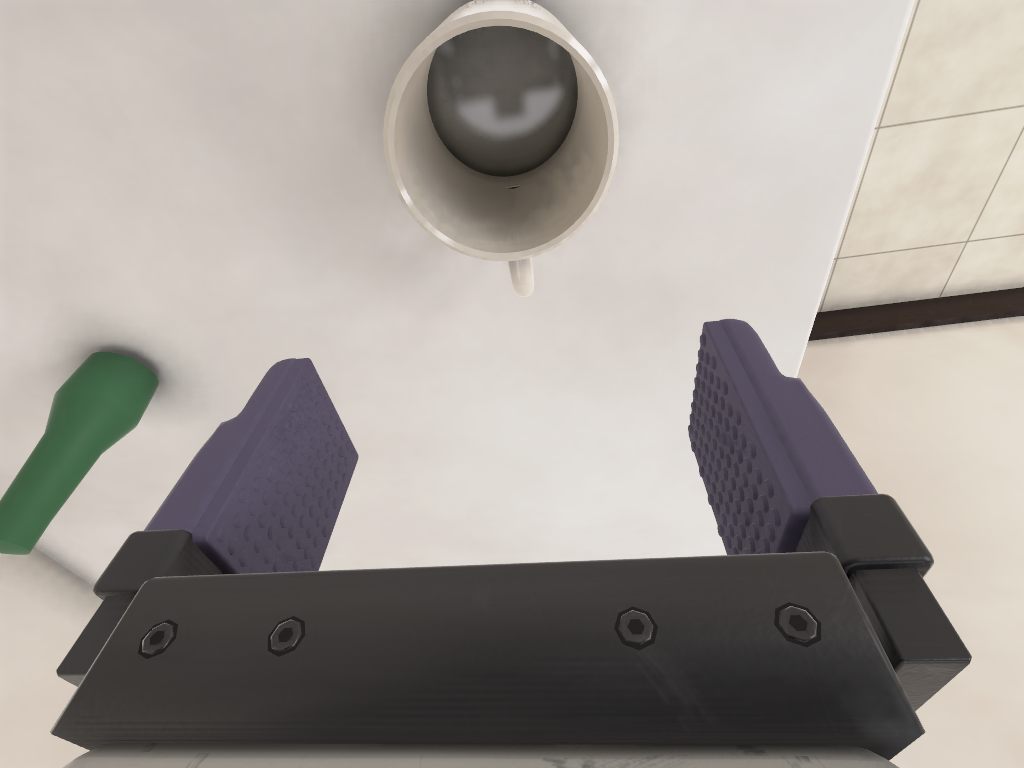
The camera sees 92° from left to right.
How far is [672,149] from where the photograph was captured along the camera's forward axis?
28.1 centimetres

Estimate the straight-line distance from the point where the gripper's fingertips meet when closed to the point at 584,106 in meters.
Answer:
0.177

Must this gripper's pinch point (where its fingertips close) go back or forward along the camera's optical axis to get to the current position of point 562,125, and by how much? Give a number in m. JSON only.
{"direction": "forward", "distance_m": 0.136}

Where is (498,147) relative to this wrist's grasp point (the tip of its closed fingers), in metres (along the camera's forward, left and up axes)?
(0.143, 0.007, 0.134)

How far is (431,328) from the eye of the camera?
362mm

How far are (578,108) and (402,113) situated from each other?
4.08 inches

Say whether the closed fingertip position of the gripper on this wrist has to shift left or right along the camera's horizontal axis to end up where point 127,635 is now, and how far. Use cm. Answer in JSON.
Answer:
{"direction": "left", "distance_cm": 5.0}

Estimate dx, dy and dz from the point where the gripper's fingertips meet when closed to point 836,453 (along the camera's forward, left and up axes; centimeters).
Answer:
(-5.1, -5.3, -0.8)

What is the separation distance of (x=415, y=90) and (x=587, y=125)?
0.079 m

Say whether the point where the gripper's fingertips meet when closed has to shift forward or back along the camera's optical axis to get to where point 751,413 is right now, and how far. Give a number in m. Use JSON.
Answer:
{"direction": "back", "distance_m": 0.041}

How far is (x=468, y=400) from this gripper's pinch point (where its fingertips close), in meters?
0.282

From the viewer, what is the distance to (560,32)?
0.544ft

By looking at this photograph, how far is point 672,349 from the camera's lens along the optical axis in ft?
1.237

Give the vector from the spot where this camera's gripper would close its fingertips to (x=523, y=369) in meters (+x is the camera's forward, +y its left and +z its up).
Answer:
(0.258, -0.010, 0.015)

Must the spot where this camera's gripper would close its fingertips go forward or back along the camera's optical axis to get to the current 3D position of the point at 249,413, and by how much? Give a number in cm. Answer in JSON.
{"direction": "back", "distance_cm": 2.2}

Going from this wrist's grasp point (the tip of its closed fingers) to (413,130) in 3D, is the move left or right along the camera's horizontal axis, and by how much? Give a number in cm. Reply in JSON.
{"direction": "left", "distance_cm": 4.4}

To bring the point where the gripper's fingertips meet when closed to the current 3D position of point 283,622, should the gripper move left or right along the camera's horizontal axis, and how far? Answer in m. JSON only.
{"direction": "left", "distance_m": 0.029}

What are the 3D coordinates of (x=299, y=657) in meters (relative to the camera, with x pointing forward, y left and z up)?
(0.060, 0.026, -0.033)

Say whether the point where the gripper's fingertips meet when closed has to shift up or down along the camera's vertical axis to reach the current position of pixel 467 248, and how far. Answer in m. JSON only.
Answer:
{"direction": "up", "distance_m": 0.063}

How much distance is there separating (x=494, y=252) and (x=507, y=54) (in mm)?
108
